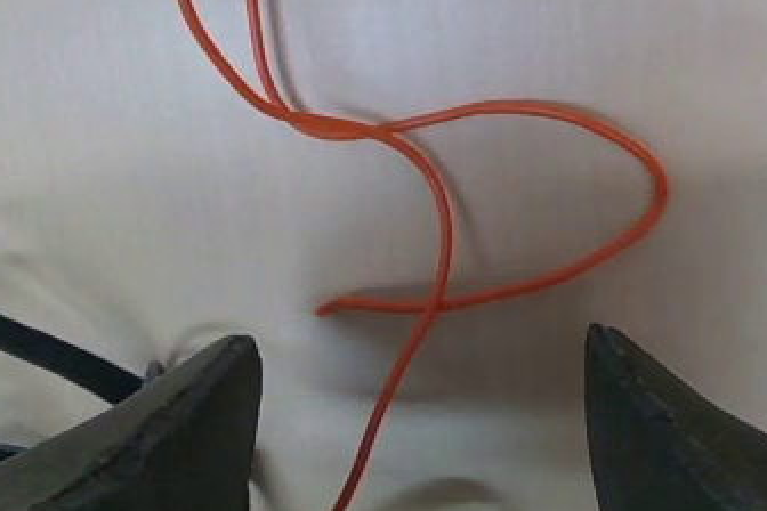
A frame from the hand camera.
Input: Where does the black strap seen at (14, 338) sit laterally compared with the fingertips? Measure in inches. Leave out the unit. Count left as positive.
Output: +3.0
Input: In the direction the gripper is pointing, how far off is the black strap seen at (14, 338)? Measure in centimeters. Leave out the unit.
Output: 1.2
